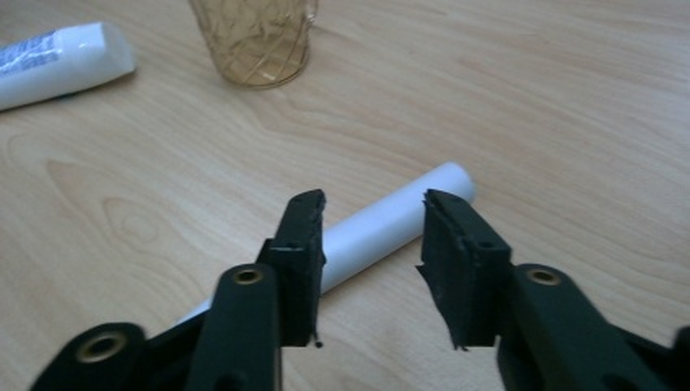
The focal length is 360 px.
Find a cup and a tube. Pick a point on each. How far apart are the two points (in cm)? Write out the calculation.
Cup: pixel (254, 30), depth ≈ 22.0 cm
Tube: pixel (56, 64), depth ≈ 23.4 cm
Offset across the image ≈ 13.7 cm
Depth offset = 23.4 - 22.0 = 1.4 cm
Distance = sqrt(offset across the image^2 + depth offset^2) = sqrt(13.7^2 + 1.4^2) = 13.8 cm
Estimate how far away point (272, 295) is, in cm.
6.4
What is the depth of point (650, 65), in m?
0.252
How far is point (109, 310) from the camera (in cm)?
16.7
